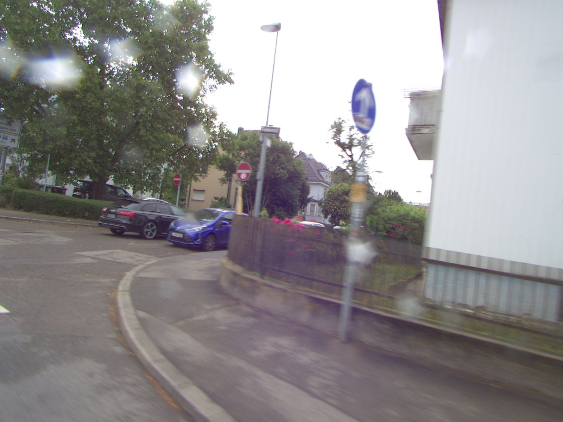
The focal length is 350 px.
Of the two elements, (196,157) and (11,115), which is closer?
(11,115)

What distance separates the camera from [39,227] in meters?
13.4

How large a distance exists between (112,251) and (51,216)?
997 centimetres

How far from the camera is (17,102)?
19217 mm

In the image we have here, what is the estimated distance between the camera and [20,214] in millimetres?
16181

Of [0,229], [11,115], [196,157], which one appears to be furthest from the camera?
[196,157]

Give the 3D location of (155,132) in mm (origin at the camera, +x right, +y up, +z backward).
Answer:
(-7063, 4240, -20035)

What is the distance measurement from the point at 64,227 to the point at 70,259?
26.1 feet

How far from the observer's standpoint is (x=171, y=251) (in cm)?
1137

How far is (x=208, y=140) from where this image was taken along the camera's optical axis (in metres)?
25.1

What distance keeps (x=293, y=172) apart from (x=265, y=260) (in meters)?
26.0

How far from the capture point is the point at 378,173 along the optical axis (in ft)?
35.2

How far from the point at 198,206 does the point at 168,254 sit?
33.4 metres

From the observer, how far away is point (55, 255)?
815 centimetres

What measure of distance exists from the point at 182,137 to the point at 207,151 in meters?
1.88

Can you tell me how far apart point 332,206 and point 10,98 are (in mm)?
35428

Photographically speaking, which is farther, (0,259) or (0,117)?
(0,117)

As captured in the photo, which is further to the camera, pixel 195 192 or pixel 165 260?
pixel 195 192

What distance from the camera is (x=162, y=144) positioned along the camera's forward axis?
20921mm

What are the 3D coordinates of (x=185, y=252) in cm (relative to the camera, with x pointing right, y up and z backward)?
(-311, -132, -1147)

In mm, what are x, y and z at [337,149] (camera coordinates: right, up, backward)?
(2109, 2204, -12953)

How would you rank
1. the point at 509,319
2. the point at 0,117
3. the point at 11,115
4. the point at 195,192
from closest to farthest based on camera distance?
the point at 509,319
the point at 11,115
the point at 0,117
the point at 195,192

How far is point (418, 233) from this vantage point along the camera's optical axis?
1521 centimetres
